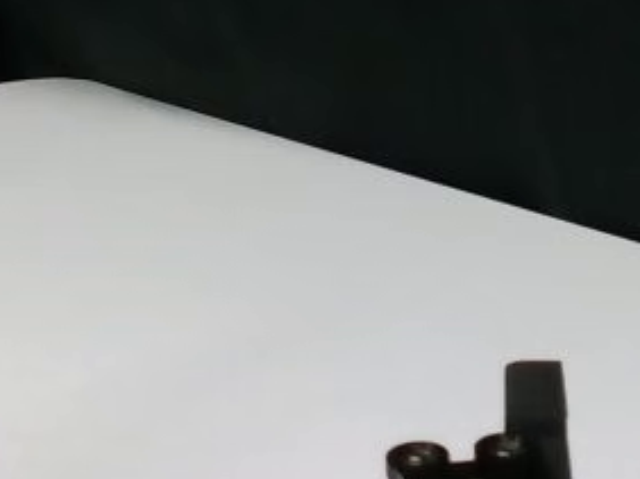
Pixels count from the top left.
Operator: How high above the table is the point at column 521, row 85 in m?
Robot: about 0.059 meters
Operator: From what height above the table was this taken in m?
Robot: about 0.195 meters
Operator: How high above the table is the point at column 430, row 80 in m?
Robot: about 0.053 meters
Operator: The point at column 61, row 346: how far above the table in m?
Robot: about 0.000 meters
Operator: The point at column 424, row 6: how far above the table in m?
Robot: about 0.087 meters
